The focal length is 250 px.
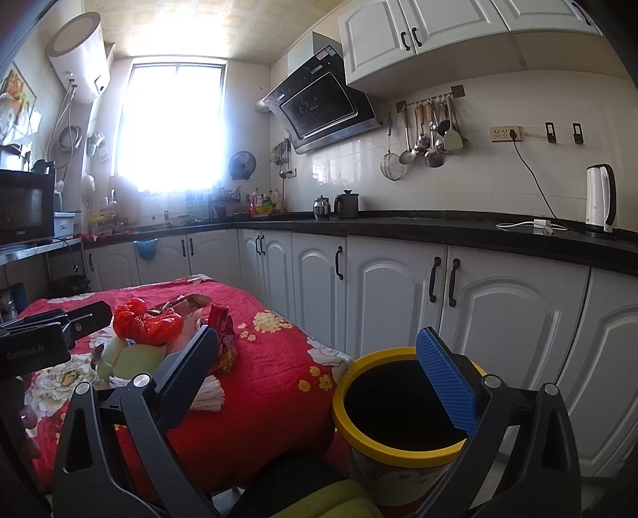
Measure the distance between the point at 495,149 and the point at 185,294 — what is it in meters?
1.333

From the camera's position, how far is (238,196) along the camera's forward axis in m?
2.295

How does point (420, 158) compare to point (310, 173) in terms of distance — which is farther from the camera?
point (310, 173)

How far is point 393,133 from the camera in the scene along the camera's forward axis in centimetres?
123.5

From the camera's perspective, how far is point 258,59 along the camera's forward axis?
2134 millimetres

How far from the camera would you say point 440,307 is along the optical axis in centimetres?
60.8

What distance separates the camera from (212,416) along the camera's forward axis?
0.723 feet

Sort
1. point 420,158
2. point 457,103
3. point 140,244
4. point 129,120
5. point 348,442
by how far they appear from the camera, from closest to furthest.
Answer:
1. point 348,442
2. point 457,103
3. point 420,158
4. point 140,244
5. point 129,120

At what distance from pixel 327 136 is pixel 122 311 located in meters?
1.658

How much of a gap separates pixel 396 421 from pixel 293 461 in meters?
0.306

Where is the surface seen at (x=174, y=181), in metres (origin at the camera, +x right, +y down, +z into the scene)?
(-1.371, -0.763, 1.965)

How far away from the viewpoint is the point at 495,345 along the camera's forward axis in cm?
47.2

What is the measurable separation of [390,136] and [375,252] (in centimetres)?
88.0

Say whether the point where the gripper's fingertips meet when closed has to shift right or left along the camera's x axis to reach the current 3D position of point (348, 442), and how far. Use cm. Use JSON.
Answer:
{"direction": "right", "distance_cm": 3.9}

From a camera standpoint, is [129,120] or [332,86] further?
[129,120]

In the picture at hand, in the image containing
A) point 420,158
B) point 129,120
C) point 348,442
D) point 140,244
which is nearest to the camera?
point 348,442

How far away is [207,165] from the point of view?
2.128 metres

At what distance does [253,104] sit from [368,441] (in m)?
2.961

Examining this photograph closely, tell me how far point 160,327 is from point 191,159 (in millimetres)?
2325

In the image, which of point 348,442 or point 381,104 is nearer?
point 348,442

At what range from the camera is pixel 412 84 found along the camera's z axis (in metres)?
0.970

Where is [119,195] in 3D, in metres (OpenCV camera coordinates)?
(-1.798, -0.600, 1.615)

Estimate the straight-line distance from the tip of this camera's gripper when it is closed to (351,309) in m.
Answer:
0.820

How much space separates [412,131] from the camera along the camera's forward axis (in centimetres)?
112.8

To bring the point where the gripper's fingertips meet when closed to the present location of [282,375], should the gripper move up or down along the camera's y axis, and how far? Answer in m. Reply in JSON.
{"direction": "down", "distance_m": 0.120}

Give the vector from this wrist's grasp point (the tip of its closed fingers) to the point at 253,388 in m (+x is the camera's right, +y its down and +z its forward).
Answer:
(-0.083, 0.127, 0.150)

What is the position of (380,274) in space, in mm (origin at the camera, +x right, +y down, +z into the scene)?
(205, 43, 781)
